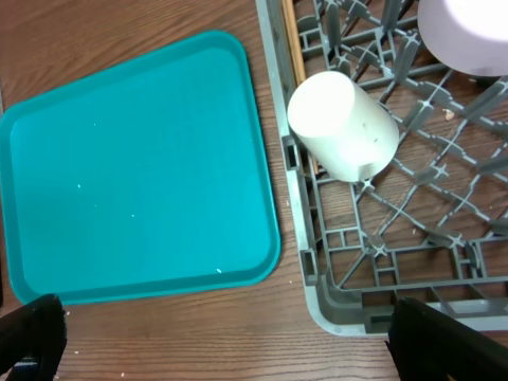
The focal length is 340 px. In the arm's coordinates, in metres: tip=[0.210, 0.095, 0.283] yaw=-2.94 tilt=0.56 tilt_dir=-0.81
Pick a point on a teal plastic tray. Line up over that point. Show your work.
Teal plastic tray: pixel (139, 202)
Spot straight below the gripper: (303, 241)
Gap right in the image ≈ -0.222 m
Gap up in the image ≈ 0.031 m
Image right, in the arm's axes = (cos(yaw), sin(yaw)) = (cos(-2.94), sin(-2.94)) = (-0.980, -0.200)
Image up, in the arm's axes = (-sin(yaw), cos(yaw)) = (0.200, -0.980)
Move = gap right · image right + gap up · image up = -0.222 · (-0.980, -0.200) + 0.031 · (0.200, -0.980) = (0.224, 0.014) m
Target = tip + move = (0.210, 0.095) + (0.224, 0.014) = (0.434, 0.109) m
Length of the move = √(0.224² + 0.014²) = 0.224 m
Lined up before the move (within 0.02 m)? 0.224 ≥ 0.02, so no
